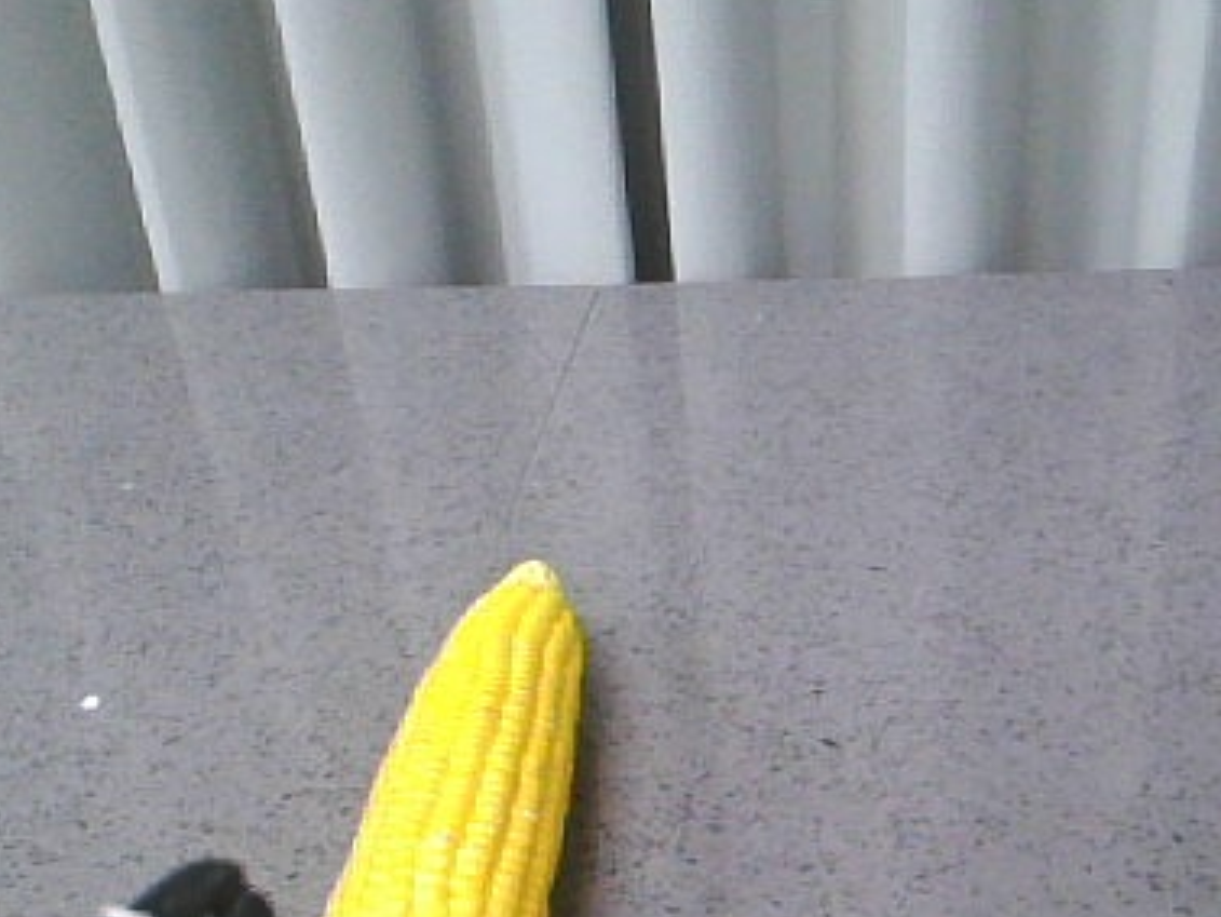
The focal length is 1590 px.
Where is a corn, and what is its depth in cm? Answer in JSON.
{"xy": [438, 912], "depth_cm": 35.0}
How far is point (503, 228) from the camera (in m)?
0.80
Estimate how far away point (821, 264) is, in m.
0.80
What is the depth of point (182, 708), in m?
0.49
